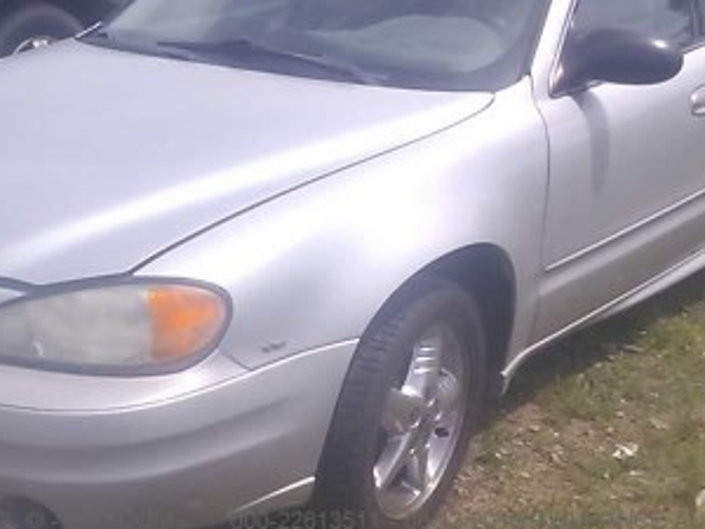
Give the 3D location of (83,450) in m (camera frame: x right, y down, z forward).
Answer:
(-0.55, 0.38, 2.85)

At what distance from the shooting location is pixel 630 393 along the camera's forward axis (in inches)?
186

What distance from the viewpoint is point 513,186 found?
3746 millimetres

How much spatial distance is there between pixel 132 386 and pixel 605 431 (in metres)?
2.01

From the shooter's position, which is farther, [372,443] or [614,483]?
[614,483]

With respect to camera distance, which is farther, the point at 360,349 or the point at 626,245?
the point at 626,245

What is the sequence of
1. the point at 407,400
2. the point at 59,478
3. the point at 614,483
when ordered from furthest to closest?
the point at 614,483
the point at 407,400
the point at 59,478

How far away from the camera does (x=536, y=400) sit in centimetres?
459

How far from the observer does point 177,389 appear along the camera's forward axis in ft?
9.51

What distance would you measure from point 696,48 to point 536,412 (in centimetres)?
132

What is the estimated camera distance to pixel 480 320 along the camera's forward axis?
373cm

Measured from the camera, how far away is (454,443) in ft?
12.3

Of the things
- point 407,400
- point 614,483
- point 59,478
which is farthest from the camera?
point 614,483

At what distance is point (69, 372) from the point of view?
9.47ft

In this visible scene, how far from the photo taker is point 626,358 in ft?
16.4

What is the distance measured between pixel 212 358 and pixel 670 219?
2.18 meters

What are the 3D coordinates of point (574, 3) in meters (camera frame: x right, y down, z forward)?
(0.64, -0.76, 4.19)

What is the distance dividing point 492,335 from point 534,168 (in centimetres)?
46

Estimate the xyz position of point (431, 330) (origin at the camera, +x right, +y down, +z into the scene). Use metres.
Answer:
(0.19, 0.16, 3.50)

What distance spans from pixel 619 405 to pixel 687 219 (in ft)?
2.18

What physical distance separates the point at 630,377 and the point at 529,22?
1386 millimetres

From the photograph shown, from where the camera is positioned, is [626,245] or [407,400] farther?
[626,245]

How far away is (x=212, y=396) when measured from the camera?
2.93m
